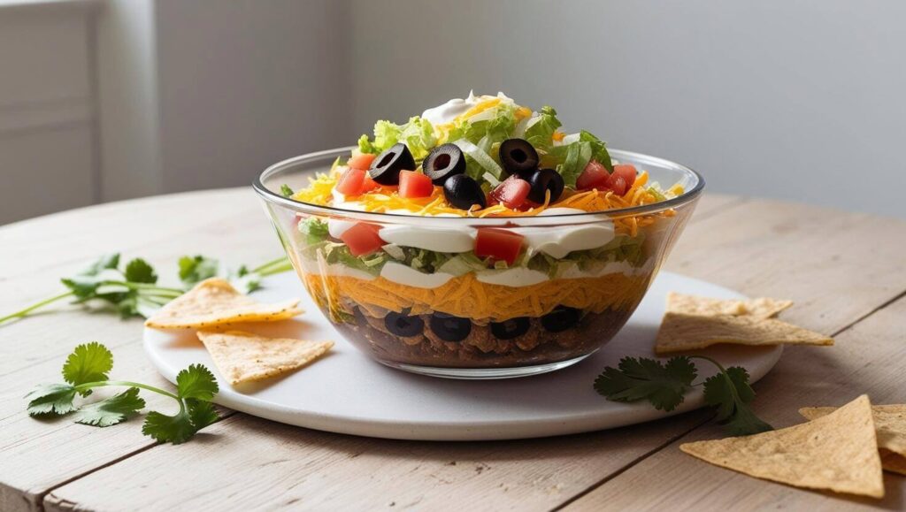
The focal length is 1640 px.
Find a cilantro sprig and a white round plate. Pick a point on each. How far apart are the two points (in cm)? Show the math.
Cilantro sprig: at (128, 400), depth ≈ 77.2 cm
White round plate: at (448, 400), depth ≈ 76.4 cm
Offset in the image plane ≈ 15.0 cm
Depth offset = 77.2 - 76.4 = 0.8 cm
Total distance = sqrt(offset in the image plane^2 + depth offset^2) = sqrt(15.0^2 + 0.8^2) = 15.0 cm
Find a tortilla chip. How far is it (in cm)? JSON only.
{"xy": [808, 453], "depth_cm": 71.0}
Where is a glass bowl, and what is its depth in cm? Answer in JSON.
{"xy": [474, 296], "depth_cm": 74.6}
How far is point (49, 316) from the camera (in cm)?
93.1
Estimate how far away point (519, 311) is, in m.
0.756
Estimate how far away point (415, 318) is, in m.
0.764
